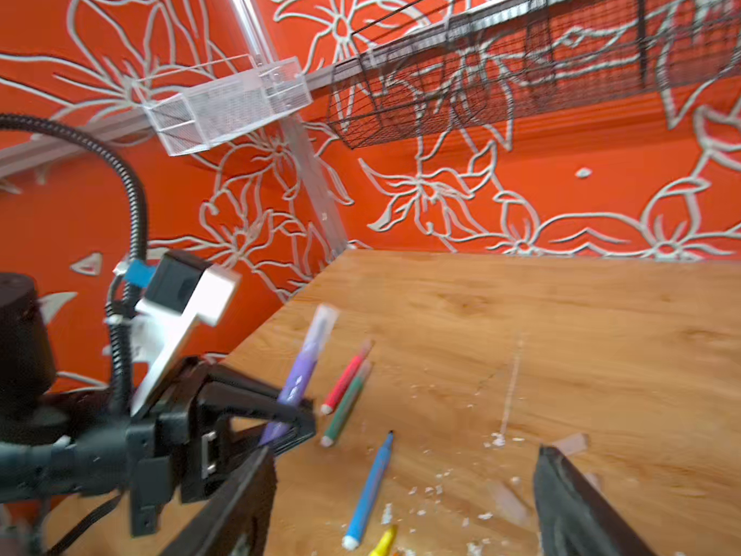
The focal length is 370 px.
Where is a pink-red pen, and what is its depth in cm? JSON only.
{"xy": [335, 396], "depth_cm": 53.1}
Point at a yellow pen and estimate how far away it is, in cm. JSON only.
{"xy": [379, 555], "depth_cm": 34.5}
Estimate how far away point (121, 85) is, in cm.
62.1
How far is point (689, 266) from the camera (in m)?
0.55
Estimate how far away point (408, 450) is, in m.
0.44
